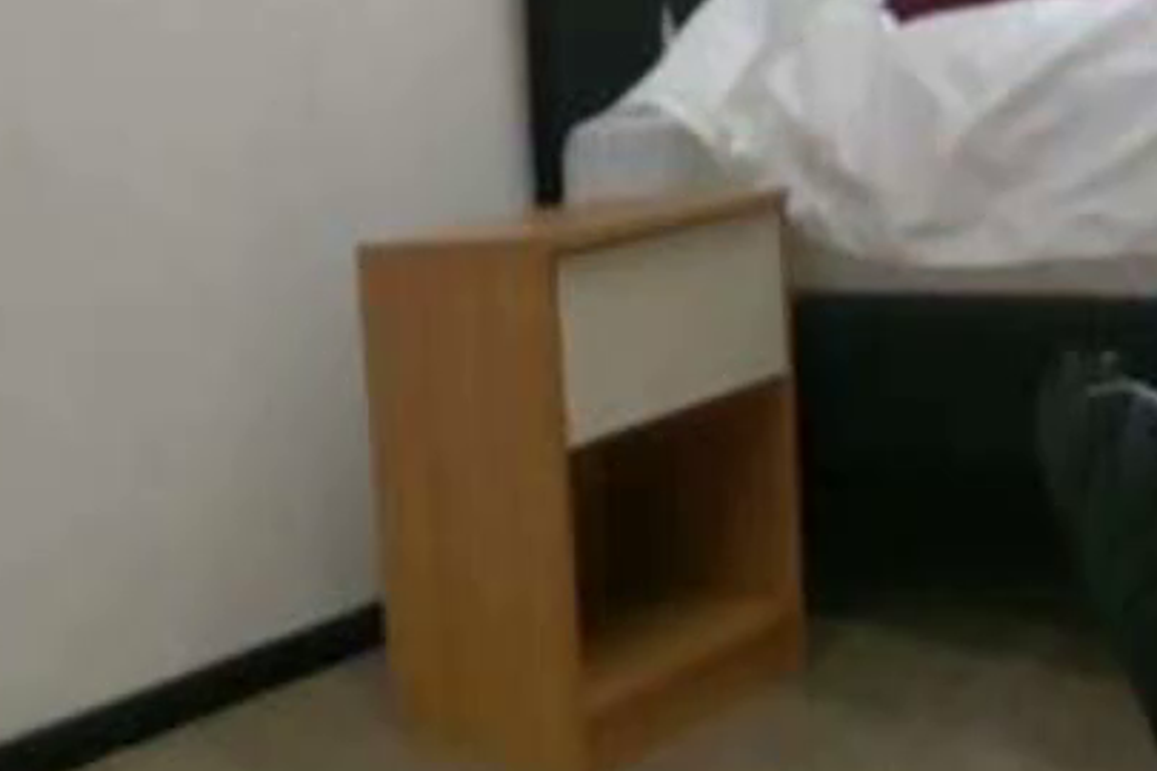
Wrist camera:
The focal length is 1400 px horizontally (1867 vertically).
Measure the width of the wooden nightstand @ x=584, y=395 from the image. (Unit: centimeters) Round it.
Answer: roughly 47 centimeters
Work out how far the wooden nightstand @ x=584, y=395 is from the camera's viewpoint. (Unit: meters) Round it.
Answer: roughly 1.35 meters
